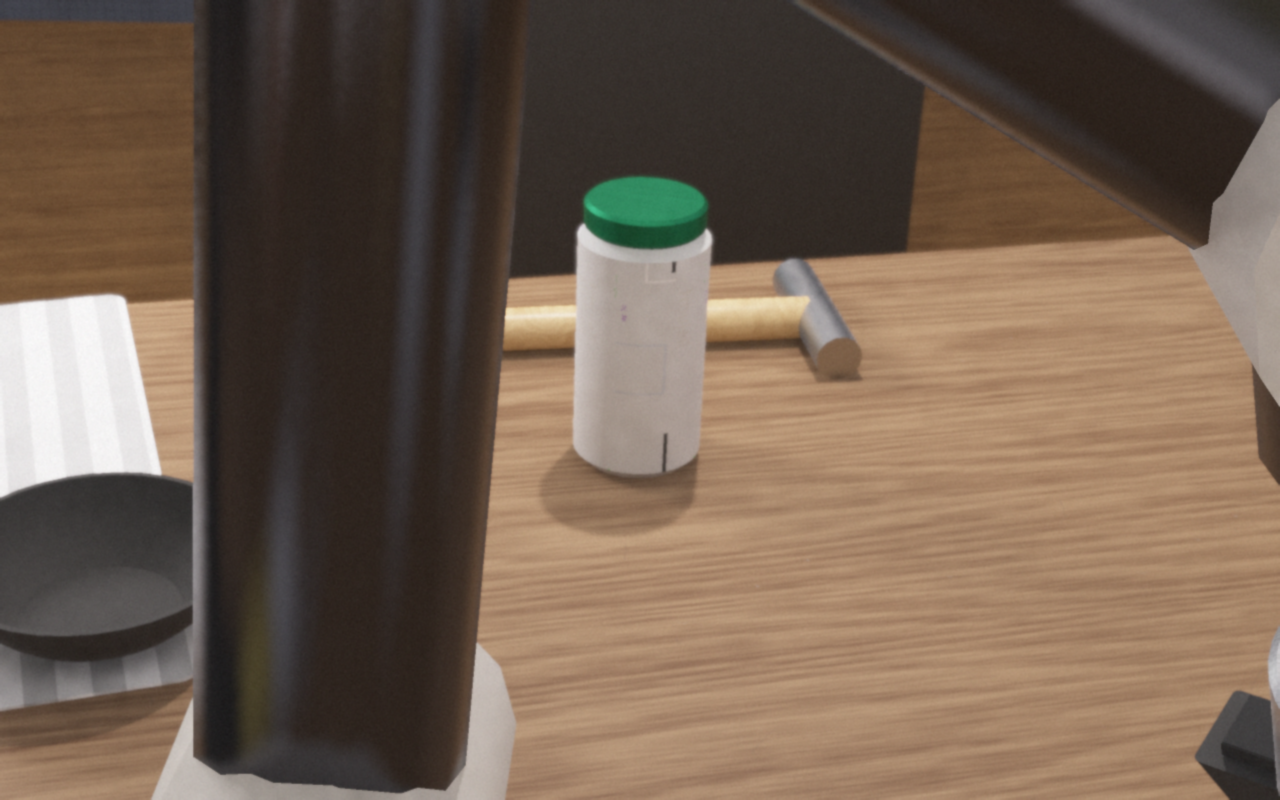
- depth order point (1149, 3) vs the jar @ (641, 326) - farther: jar @ (641, 326)
- depth order point (437, 759) vs the bowl @ (96, 565) - farther: bowl @ (96, 565)
- depth order point (735, 337) vs point (667, 222) - farther: point (735, 337)
- depth order point (173, 708) vs point (656, 86) - farther: point (656, 86)
